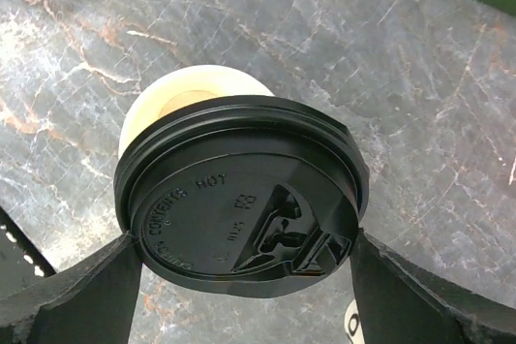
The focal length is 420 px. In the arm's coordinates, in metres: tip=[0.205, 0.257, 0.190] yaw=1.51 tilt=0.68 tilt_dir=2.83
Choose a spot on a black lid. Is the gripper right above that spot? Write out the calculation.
Black lid: pixel (242, 174)
Going straight down, the gripper lands at: (246, 242)
Offset right in the picture: about -0.005 m
Offset up in the picture: about 0.028 m
Picture right, in the arm's axes = (cos(yaw), sin(yaw)) = (cos(1.51), sin(1.51)) = (0.061, 0.998)
Picture up, in the arm's axes = (-sin(yaw), cos(yaw)) = (-0.998, 0.061)
Move = offset right * picture right + offset up * picture up = -0.005 * (0.061, 0.998) + 0.028 * (-0.998, 0.061) = (-0.028, -0.003) m
Goal = tip + move = (0.205, 0.257) + (-0.028, -0.003) = (0.177, 0.254) m
Distance to move = sqrt((-0.028)^2 + (-0.003)^2) = 0.028 m
Lined up (within 0.02 m)? 0.028 >= 0.02, so no
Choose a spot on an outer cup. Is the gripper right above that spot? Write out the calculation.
Outer cup: pixel (199, 82)
Going straight down, the gripper lands at: (246, 242)
Offset right in the picture: about -0.009 m
Offset up in the picture: about 0.057 m
Picture right, in the arm's axes = (cos(yaw), sin(yaw)) = (cos(1.51), sin(1.51)) = (0.061, 0.998)
Picture up, in the arm's axes = (-sin(yaw), cos(yaw)) = (-0.998, 0.061)
Move = offset right * picture right + offset up * picture up = -0.009 * (0.061, 0.998) + 0.057 * (-0.998, 0.061) = (-0.057, -0.006) m
Goal = tip + move = (0.205, 0.257) + (-0.057, -0.006) = (0.148, 0.251) m
Distance to move = sqrt((-0.057)^2 + (-0.006)^2) = 0.057 m
Lined up (within 0.02 m)? 0.057 >= 0.02, so no
